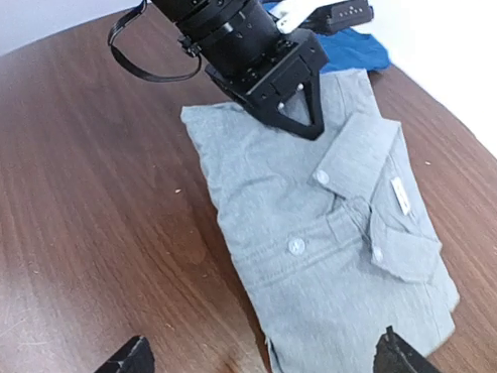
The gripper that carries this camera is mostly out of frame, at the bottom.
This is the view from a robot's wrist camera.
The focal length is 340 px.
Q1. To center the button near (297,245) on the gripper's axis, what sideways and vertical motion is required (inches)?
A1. 1.1 right, then 2.6 down

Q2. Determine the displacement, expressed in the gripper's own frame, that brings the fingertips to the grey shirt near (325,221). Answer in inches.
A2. 2.0 right, then 2.1 down, then 6.5 forward

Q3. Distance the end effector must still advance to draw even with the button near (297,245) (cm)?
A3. 15.0

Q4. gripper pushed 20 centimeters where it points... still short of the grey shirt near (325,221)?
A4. No.

